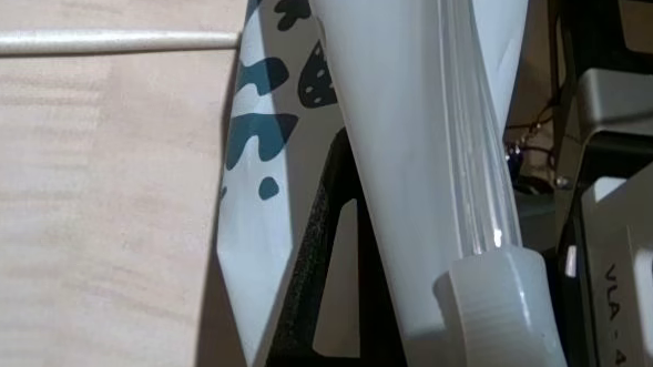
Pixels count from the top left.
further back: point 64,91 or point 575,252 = point 575,252
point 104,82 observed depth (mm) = 282
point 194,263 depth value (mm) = 261
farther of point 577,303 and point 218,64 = point 577,303
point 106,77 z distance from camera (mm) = 283
